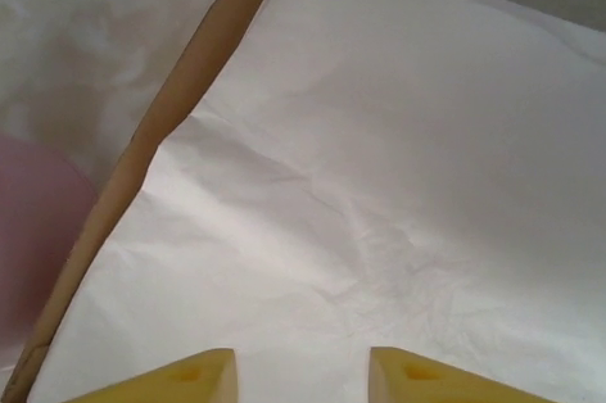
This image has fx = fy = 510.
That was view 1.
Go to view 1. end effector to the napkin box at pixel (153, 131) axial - 0.094 metres
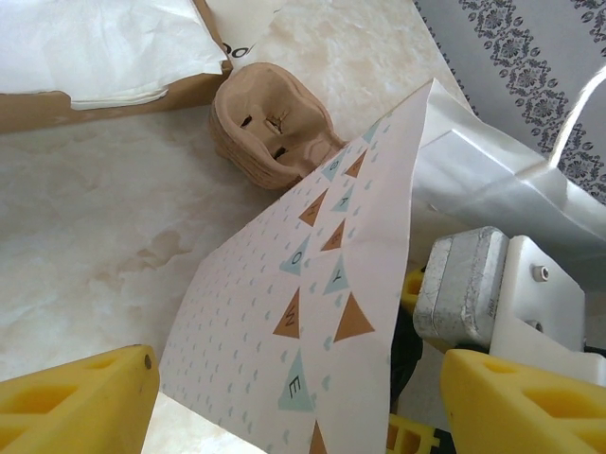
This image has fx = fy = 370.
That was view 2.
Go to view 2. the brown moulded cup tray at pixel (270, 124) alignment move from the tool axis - 0.030 metres to the left and 0.002 metres up
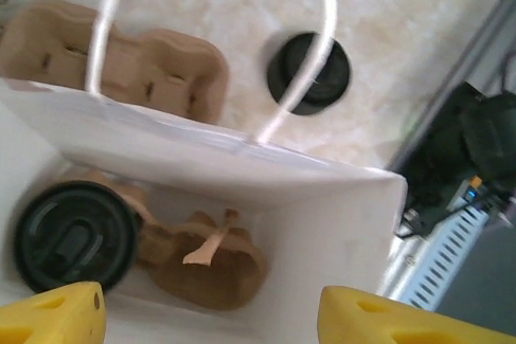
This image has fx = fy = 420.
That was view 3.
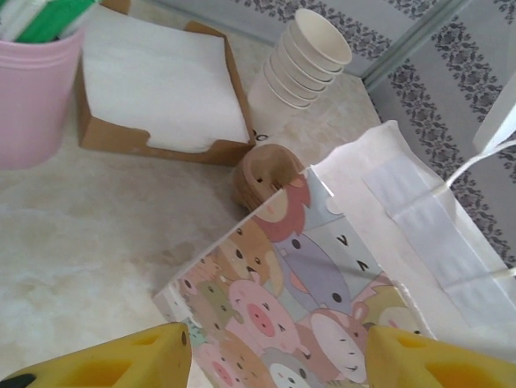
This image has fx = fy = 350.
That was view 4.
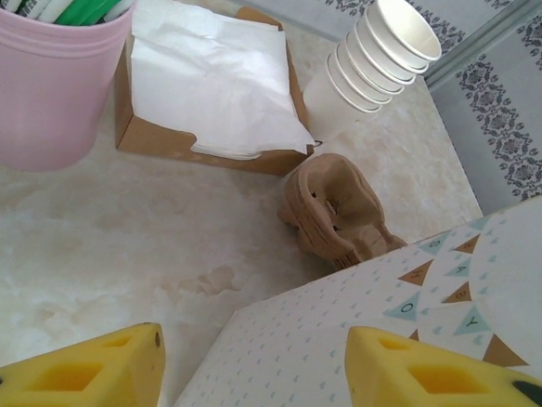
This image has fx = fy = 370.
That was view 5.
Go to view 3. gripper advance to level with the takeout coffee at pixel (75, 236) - 0.167 metres
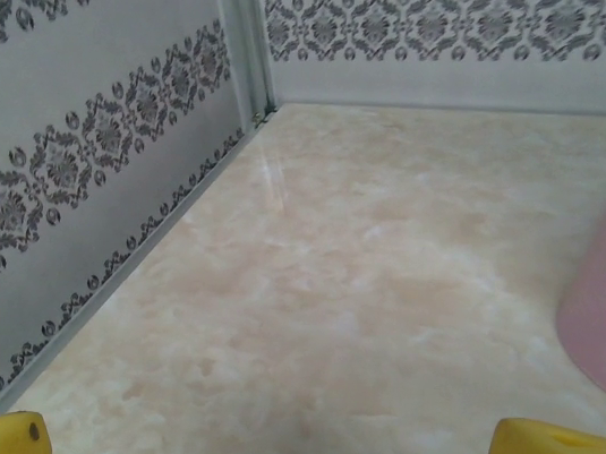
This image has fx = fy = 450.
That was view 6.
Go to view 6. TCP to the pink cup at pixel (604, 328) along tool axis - 0.116 metres
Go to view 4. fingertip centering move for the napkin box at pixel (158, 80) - 0.151 metres to the left and 0.033 metres up
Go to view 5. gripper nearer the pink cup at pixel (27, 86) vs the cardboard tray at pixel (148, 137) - the pink cup
